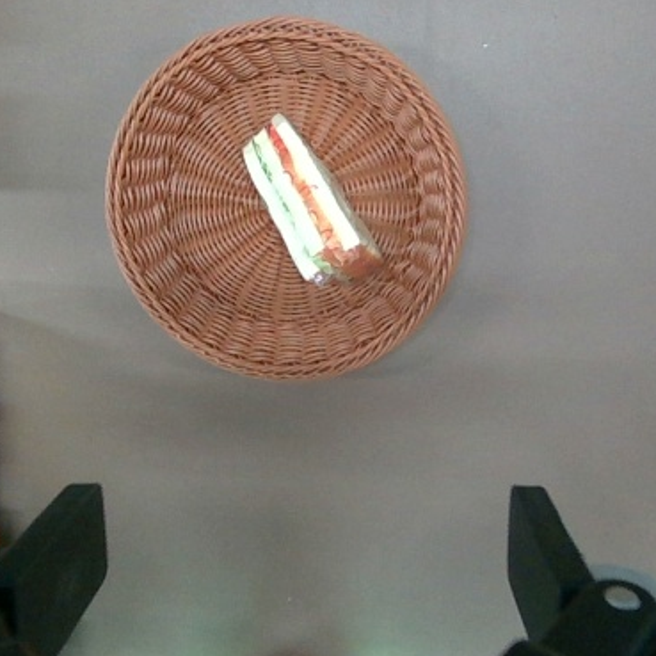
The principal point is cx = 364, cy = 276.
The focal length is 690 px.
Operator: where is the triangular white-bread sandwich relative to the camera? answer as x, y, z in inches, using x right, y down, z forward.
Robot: (-1.0, -1.0, 19.7)
